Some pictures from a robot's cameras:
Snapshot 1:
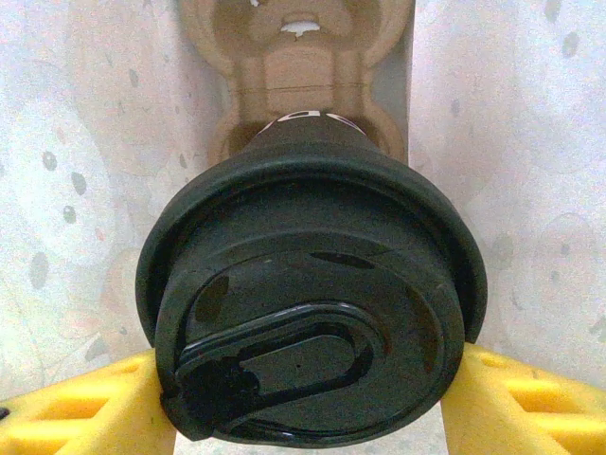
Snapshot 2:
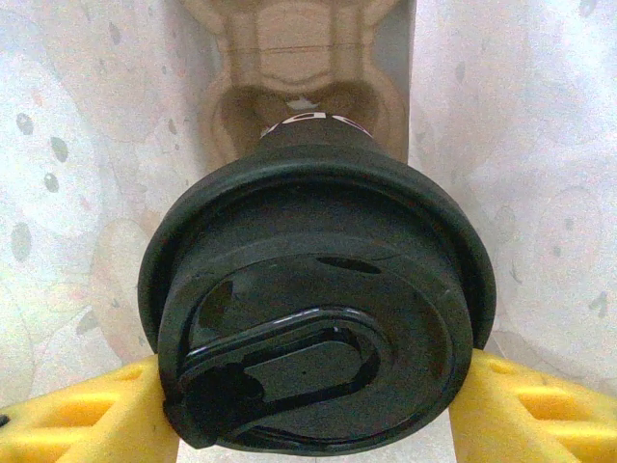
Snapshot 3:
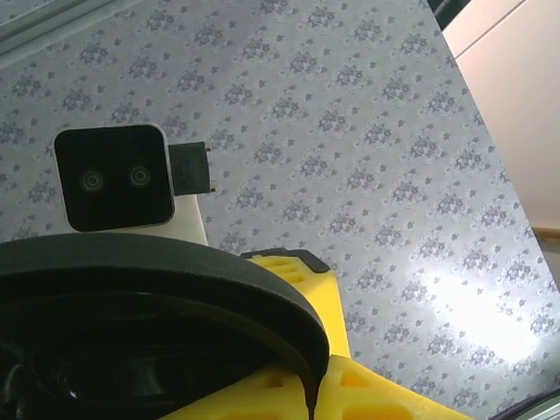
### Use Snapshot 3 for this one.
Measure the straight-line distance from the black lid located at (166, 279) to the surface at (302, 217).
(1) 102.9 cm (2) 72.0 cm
2

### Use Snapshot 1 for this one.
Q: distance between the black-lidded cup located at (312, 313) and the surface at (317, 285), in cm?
0.6 cm

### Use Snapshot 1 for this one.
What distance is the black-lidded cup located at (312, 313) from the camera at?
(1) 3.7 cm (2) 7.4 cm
2

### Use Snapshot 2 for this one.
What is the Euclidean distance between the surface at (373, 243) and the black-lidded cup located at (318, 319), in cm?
1.9 cm

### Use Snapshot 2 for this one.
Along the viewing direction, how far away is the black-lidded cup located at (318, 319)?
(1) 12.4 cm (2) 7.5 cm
2

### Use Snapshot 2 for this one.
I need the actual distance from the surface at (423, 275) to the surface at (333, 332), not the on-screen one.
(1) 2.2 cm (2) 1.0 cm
1

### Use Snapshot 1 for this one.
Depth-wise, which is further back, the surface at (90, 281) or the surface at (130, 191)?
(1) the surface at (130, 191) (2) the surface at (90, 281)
1

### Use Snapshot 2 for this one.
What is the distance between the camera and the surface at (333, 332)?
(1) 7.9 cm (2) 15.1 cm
1

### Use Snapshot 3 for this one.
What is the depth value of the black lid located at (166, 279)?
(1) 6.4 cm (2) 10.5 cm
1

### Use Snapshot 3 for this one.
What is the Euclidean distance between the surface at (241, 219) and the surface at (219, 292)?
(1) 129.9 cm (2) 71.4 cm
2

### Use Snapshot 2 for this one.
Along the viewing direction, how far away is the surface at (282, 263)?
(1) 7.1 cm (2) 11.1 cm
1

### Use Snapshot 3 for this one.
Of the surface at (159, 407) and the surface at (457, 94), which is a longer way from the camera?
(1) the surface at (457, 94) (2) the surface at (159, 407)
1

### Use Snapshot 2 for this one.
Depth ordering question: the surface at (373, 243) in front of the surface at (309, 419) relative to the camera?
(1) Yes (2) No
1

